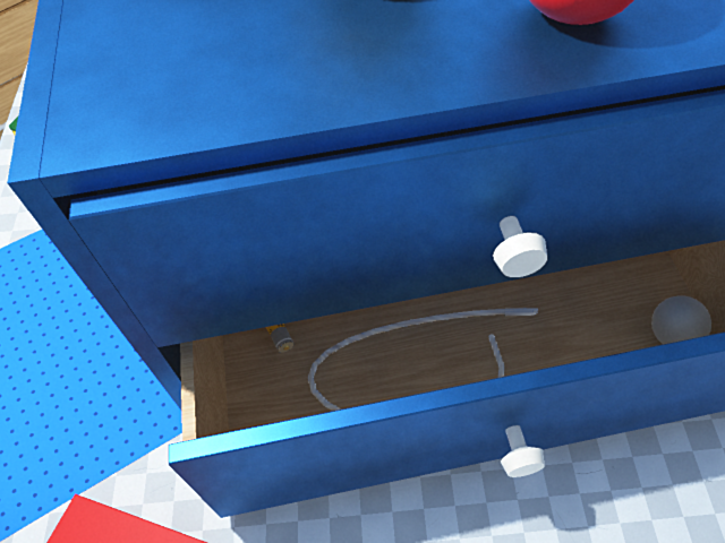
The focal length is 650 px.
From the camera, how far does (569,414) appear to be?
42.2 cm

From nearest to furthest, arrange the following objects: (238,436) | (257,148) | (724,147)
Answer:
(257,148), (724,147), (238,436)

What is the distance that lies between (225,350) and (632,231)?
32.7 cm

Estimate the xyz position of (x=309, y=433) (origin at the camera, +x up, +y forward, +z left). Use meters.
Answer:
(-0.092, 0.369, 0.030)

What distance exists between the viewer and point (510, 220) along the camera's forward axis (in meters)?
0.342

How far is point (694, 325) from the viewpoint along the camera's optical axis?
0.479 metres

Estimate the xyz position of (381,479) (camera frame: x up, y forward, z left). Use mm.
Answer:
(-147, 459, -13)

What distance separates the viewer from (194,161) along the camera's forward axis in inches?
11.39

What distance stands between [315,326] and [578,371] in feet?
0.773

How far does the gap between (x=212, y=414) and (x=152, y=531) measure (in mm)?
91

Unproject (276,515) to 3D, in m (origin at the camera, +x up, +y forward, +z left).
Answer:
(-0.178, 0.477, 0.062)

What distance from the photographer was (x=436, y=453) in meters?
0.436

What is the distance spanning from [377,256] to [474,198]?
0.201 feet

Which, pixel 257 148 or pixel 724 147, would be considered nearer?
pixel 257 148

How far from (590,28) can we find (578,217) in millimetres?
98

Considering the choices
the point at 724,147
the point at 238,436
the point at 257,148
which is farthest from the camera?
the point at 238,436

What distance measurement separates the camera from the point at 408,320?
1.764 ft

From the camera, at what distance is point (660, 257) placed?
56.2cm

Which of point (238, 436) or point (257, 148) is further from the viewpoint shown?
point (238, 436)

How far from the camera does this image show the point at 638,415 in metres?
0.451

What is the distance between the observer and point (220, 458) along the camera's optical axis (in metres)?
0.372

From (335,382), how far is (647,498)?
245 mm
